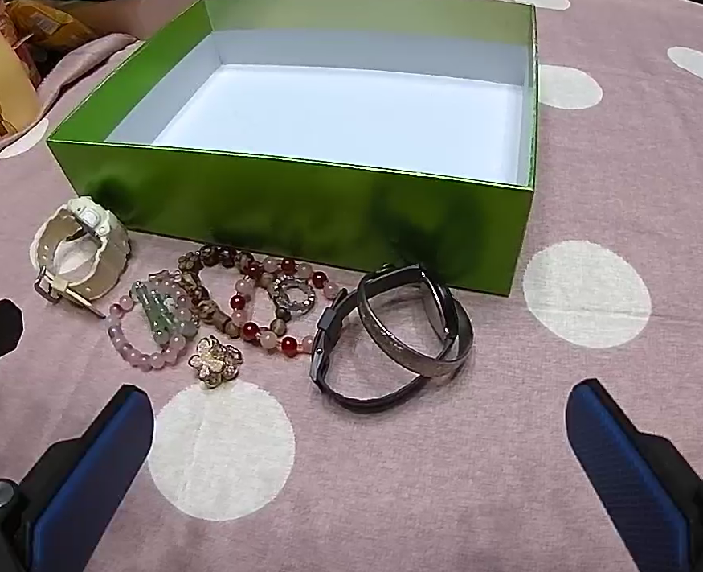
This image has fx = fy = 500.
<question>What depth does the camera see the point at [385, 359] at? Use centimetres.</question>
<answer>23.2 centimetres.</answer>
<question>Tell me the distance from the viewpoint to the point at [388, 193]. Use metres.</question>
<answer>Roughly 0.208 metres from the viewpoint.</answer>
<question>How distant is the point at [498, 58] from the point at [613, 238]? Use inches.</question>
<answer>I'd say 6.7 inches.</answer>
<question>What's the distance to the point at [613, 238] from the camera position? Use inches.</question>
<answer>Around 10.1 inches.</answer>
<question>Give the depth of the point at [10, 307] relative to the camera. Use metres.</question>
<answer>Close to 0.145 metres.</answer>
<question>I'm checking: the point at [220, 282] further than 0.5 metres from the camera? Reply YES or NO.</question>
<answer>NO</answer>
